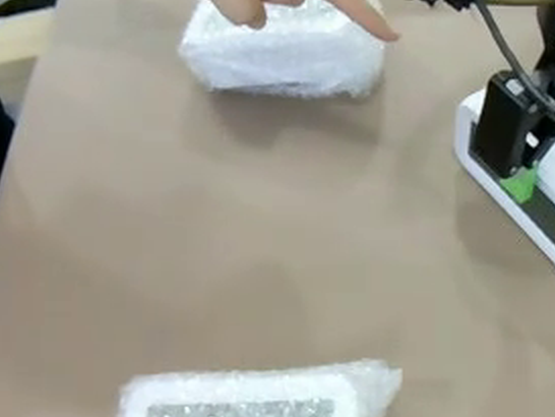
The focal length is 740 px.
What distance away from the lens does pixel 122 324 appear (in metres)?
0.51

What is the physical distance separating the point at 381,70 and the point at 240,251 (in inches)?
7.39

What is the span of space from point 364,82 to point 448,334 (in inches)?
7.99

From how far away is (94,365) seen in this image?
498 mm

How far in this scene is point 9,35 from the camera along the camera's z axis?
1.74 m

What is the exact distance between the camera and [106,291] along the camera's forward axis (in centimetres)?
52.6

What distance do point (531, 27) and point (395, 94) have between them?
135 millimetres

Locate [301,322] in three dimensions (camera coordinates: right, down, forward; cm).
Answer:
(1.6, 7.5, 48.7)

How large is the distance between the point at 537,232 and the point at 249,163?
21.9 centimetres

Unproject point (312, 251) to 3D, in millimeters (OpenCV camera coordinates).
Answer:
(24, 29, 512)

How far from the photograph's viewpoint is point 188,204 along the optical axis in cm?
55.1

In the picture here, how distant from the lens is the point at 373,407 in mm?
411

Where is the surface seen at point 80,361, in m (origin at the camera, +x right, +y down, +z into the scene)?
(-0.141, 0.105, 0.503)

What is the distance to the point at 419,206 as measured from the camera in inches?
20.23

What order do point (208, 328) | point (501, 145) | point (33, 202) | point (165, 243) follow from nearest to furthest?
point (501, 145), point (208, 328), point (165, 243), point (33, 202)

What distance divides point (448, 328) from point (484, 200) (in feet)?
0.33

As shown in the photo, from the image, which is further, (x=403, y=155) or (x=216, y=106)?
(x=216, y=106)

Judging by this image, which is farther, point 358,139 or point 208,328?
point 358,139

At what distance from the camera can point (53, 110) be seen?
62.8 cm

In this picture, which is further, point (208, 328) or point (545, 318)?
point (208, 328)

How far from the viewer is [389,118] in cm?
55.8

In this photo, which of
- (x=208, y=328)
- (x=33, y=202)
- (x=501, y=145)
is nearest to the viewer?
(x=501, y=145)

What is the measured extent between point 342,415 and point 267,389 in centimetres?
4.6
